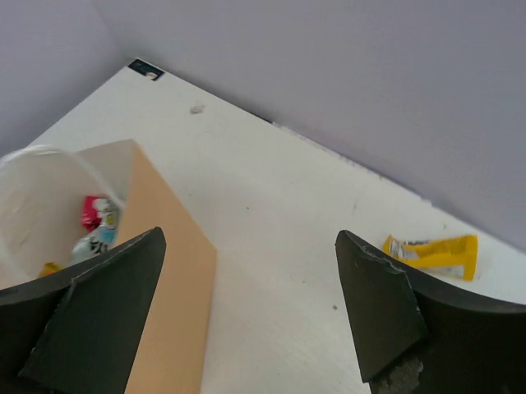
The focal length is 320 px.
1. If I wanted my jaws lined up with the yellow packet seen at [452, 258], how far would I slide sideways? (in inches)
right 10
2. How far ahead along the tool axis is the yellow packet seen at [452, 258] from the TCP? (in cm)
13
